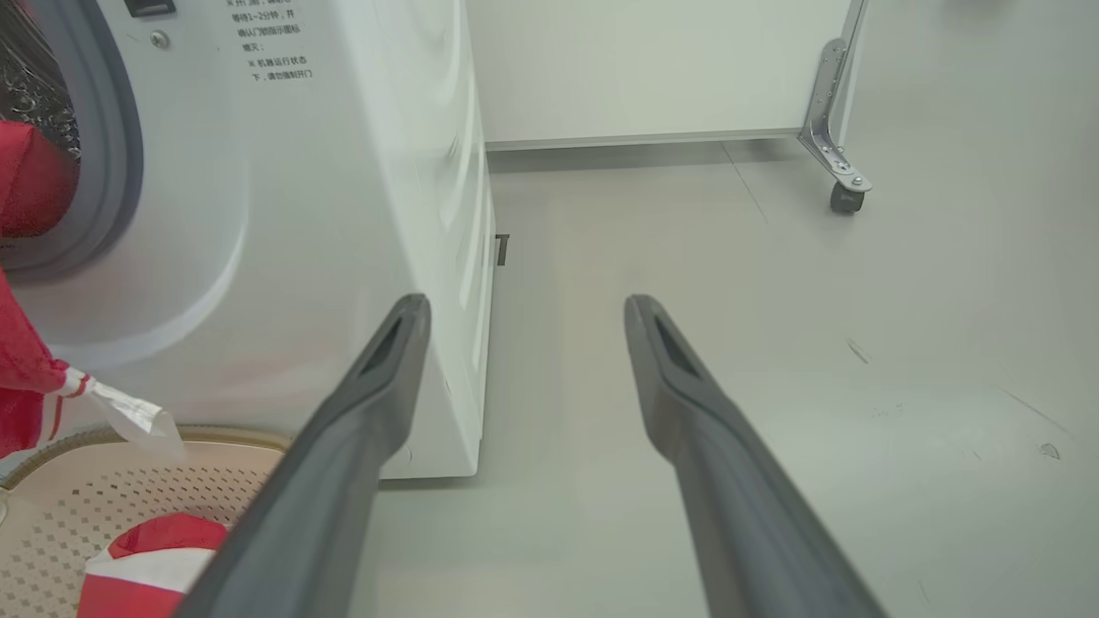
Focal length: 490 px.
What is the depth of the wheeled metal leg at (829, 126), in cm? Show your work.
Real size: about 26.6 cm
Opposite edges: (819, 63), (843, 212)
Size in pixels = sqrt((843 - 819)^2 + (212 - 63)^2) = 151 px
Distance from the camera = focal length * real size / size in pixels = 490 * 26.6 / 151 = 86.3 cm
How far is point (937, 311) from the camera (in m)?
0.650
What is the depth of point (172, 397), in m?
0.415
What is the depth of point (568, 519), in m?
0.501
